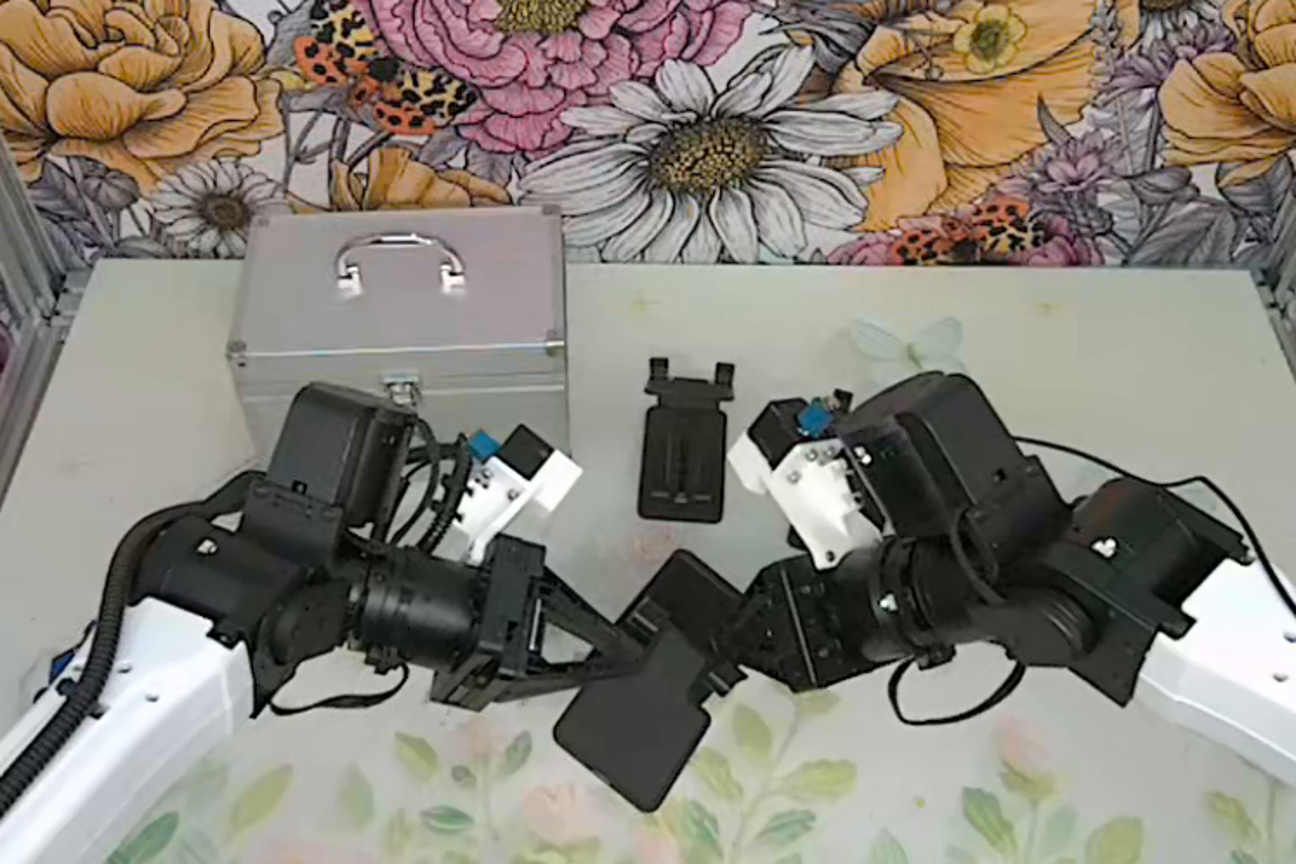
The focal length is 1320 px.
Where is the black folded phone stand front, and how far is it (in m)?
(686, 439), 1.029 m
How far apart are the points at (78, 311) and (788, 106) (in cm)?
67.5
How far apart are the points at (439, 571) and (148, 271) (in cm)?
72.1
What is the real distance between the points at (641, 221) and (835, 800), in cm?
56.3
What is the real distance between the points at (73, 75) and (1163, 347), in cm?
98.5
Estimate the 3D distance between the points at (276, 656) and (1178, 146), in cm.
94.3
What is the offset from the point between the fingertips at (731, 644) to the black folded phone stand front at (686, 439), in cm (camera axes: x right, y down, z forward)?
-1.2, -10.8, 27.4
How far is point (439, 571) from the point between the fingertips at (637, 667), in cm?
12.2
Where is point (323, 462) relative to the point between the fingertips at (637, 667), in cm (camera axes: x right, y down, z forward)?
-15.0, -11.5, -8.4
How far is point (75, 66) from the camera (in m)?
1.10
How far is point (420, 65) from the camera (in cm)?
110.1
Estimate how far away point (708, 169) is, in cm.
118.9
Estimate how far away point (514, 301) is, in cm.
101.7
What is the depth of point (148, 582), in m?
0.56
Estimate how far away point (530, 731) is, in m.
0.95
